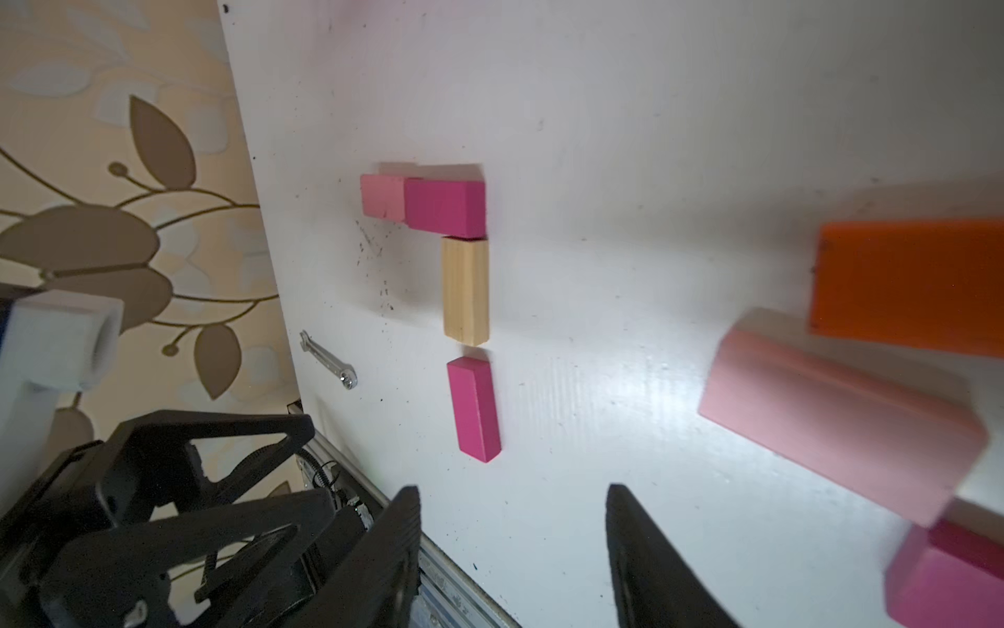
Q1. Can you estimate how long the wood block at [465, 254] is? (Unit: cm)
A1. 5.9 cm.

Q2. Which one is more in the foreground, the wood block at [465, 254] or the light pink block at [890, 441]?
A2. The light pink block.

